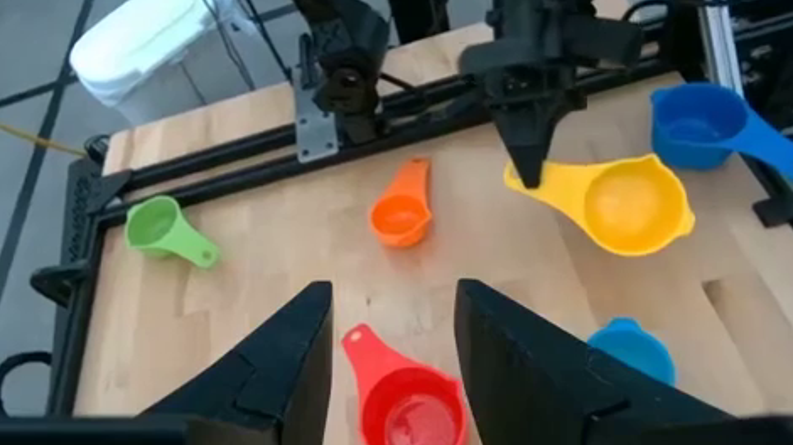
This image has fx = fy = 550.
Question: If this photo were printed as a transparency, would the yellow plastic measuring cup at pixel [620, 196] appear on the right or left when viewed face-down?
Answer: Left

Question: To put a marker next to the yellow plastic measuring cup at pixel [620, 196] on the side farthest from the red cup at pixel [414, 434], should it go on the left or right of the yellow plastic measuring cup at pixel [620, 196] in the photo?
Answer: Right

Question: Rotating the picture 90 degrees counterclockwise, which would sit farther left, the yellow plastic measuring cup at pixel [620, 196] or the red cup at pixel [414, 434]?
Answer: The yellow plastic measuring cup

